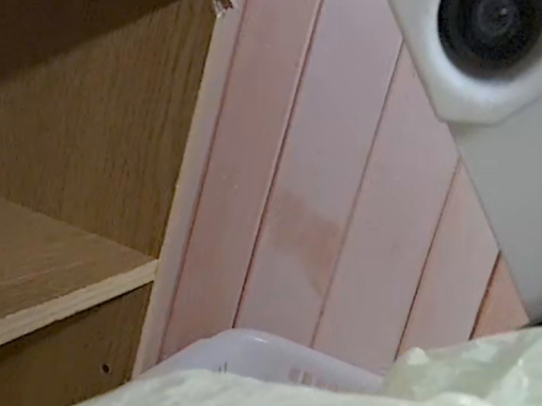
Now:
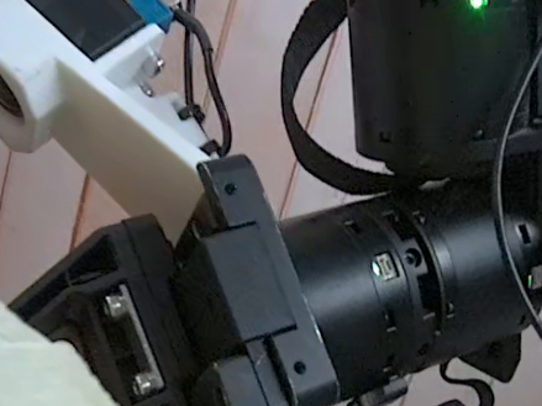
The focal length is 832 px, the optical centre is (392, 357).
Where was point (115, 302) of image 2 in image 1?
moved
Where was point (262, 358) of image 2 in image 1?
moved
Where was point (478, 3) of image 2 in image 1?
moved
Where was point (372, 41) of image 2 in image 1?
moved
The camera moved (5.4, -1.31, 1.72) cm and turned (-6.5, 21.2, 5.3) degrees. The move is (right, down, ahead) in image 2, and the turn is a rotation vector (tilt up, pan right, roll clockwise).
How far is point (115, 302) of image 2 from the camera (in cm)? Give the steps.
Same point in image 1: it moved, so can't triangulate
Depth ≈ 21.9 cm
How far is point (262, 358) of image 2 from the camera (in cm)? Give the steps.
Same point in image 1: it moved, so can't triangulate
Depth ≈ 20.3 cm
